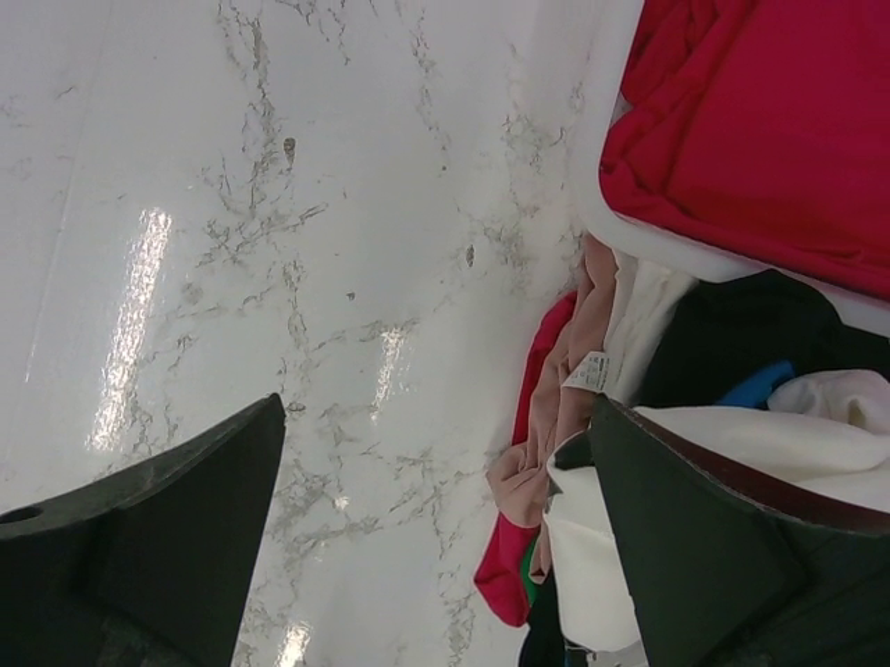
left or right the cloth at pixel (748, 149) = right
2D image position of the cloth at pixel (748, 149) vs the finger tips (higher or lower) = higher
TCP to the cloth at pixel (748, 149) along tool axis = 22.3 cm
